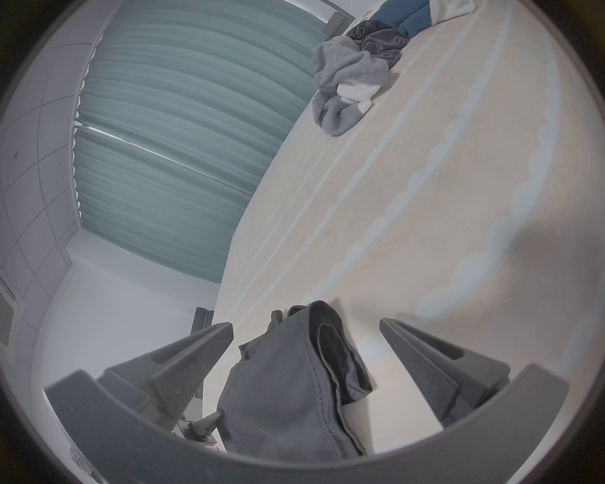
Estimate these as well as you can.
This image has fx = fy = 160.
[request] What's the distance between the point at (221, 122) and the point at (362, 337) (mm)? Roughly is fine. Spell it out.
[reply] One thousand six hundred twenty-two millimetres
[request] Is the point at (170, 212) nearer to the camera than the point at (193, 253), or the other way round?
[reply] The point at (170, 212)
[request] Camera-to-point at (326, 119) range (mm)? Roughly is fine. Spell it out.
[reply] Two hundred eighty millimetres
